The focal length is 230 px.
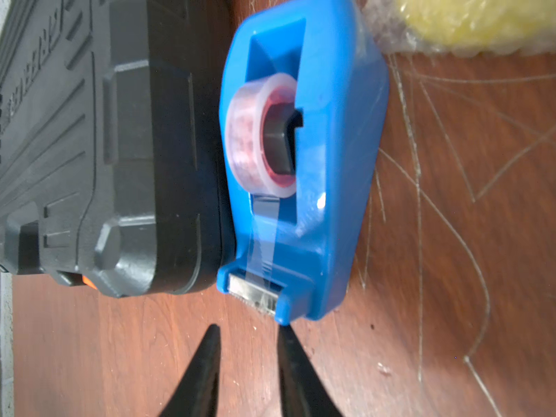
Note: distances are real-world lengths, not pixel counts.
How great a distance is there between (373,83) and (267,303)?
8.5 centimetres

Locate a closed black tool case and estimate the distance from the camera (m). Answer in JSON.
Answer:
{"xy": [83, 145], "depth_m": 0.104}

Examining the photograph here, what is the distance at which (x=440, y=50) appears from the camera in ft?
0.32

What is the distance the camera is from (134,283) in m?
0.09

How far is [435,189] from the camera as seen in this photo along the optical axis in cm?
9.9

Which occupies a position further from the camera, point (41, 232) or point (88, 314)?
point (88, 314)

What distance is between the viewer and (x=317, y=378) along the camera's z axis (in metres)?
0.07

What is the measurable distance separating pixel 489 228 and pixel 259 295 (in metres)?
0.09

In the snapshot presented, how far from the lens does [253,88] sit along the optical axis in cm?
7.7

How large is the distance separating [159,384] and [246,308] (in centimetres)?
12.7

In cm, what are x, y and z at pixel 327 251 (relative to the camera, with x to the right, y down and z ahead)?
(1.7, 1.4, 8.9)

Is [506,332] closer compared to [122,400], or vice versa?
[506,332]

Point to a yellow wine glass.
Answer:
[492, 21]

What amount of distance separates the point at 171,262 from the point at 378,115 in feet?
0.33

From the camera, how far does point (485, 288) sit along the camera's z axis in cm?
9.3

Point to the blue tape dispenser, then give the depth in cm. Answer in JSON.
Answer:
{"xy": [332, 152], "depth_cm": 7.7}

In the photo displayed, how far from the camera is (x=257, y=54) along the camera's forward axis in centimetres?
8.9

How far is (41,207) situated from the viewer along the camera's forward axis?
139 millimetres

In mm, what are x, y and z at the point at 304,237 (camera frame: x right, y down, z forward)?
(10, 10, 91)

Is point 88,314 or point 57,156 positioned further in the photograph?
point 88,314
